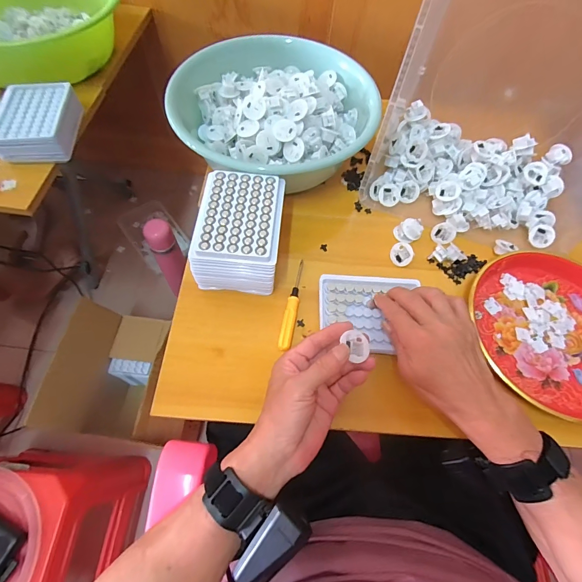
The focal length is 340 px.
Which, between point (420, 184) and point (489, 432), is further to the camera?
point (420, 184)

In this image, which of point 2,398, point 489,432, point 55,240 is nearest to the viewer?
point 489,432

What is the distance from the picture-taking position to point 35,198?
1.602 feet

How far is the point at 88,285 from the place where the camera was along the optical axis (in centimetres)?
91.3

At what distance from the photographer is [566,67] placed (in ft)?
1.443

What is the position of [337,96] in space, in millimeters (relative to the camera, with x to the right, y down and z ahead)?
(72, -301, 524)

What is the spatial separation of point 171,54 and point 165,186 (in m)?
0.401

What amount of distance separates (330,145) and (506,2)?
278 millimetres

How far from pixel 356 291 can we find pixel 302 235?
0.120m

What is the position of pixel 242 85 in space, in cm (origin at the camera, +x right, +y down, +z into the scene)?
(-7.1, -30.5, 50.1)

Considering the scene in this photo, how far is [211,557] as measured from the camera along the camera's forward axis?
0.280 m

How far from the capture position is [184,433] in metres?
0.669

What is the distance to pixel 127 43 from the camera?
24.51 inches

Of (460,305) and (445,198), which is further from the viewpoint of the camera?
(445,198)

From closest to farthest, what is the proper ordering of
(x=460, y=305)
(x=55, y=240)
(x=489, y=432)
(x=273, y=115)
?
(x=489, y=432) < (x=460, y=305) < (x=273, y=115) < (x=55, y=240)

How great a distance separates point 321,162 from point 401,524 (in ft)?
1.491

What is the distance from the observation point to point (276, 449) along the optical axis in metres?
0.301

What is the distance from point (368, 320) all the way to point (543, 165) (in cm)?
35.0

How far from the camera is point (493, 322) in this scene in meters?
0.441

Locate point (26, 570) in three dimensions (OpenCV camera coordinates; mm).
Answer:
(-355, 376, 454)

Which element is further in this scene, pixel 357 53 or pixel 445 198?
pixel 357 53

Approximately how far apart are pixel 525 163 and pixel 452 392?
381 mm

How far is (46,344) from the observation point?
34.66 inches
